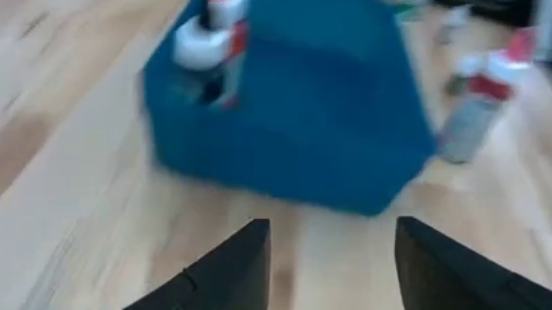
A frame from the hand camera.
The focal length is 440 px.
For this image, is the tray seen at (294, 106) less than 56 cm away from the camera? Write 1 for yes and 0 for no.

1

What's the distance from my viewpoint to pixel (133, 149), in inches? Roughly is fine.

Maybe 12 in.

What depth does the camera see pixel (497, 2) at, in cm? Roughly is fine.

It's 72 cm away.

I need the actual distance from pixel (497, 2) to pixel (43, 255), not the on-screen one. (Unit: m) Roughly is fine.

It comes to 0.76 m.

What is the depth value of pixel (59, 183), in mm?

Somewhere near 273 mm.

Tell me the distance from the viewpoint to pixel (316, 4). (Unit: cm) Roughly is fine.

Approximately 46 cm.

